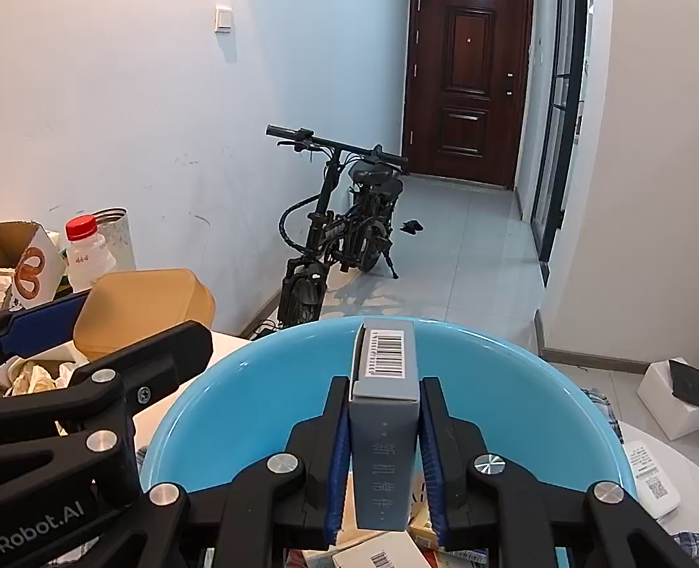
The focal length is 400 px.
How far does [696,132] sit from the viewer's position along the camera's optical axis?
87.0cm

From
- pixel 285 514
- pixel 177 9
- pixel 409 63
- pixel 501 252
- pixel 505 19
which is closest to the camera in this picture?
pixel 285 514

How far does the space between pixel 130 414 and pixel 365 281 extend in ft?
6.534

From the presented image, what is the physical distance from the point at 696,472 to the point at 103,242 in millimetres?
719

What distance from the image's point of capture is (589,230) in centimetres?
120.0

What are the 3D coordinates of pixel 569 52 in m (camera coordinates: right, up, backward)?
(1.305, 1.432, -1.820)

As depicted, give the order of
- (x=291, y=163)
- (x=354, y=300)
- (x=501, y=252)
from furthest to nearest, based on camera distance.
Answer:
(x=501, y=252) > (x=354, y=300) > (x=291, y=163)

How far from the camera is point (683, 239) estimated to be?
1054mm

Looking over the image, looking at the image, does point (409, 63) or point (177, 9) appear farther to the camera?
point (409, 63)

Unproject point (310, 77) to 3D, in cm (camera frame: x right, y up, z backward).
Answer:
(-20.3, 99.0, -170.9)

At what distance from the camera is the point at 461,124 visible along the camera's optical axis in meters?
3.470

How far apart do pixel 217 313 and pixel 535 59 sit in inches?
126.68

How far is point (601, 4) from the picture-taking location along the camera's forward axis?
0.911 meters

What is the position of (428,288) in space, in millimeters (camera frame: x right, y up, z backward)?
(410, -25, -2031)

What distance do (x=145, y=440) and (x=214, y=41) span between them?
3.902ft

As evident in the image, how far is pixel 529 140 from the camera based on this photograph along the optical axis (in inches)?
117.88

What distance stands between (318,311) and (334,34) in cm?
149.9

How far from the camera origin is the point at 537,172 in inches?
107.59

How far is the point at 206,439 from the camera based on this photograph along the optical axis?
0.807 ft

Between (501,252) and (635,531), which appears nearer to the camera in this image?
(635,531)

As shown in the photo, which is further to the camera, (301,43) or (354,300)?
(354,300)

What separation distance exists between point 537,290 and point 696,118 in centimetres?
131.9

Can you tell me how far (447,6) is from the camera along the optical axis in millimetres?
2944
